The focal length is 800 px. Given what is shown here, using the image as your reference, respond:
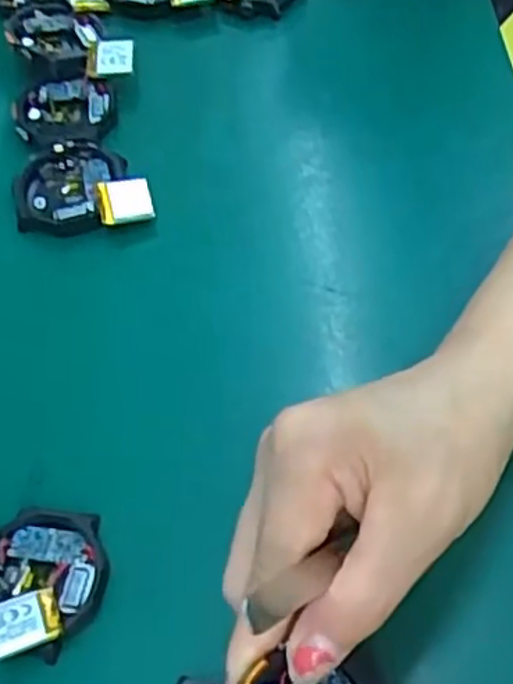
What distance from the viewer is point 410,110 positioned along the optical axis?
1.364 ft

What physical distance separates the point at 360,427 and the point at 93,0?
1.119 ft

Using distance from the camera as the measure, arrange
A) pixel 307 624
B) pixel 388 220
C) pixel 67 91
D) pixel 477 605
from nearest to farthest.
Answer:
pixel 307 624 → pixel 477 605 → pixel 388 220 → pixel 67 91

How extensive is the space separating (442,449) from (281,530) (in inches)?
1.99

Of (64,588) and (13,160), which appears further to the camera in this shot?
(13,160)

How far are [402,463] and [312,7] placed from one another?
326mm

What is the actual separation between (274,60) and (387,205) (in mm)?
114

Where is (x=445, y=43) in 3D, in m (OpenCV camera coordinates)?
(0.106, -0.165, 0.444)

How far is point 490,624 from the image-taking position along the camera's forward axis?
0.297 metres

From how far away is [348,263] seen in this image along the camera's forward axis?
36.7 cm

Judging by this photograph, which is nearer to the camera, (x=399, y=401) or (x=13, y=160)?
(x=399, y=401)

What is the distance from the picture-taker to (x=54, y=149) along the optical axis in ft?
1.320

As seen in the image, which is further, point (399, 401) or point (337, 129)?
point (337, 129)

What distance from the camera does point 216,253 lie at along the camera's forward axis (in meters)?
0.386

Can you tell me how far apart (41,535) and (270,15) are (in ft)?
1.004

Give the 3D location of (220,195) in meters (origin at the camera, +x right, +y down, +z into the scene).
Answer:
(-0.016, -0.071, 0.401)

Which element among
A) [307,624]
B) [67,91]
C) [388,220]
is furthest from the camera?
[67,91]

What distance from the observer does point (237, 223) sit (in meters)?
0.393

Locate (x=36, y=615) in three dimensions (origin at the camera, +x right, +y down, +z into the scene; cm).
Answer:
(-7.5, 9.6, 29.0)

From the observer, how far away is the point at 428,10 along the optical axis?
1.513ft

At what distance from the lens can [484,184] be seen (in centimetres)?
38.8

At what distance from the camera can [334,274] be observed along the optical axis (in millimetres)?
366
